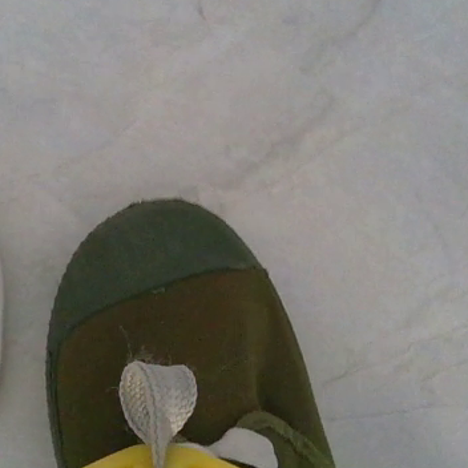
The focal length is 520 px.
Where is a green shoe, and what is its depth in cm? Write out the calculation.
Pixel: (162, 287)
Opposite edges: (49, 328), (302, 361)
Apparent size = sqrt((302 - 49)**2 + (361 - 328)**2) = 255 px
Real size ~ 9.7 cm
Distance = focal length * real size / apparent size = 520 * 9.7 / 255 = 19.8 cm
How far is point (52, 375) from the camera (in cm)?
18.9
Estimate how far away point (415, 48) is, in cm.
30.7
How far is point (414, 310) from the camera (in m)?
0.257
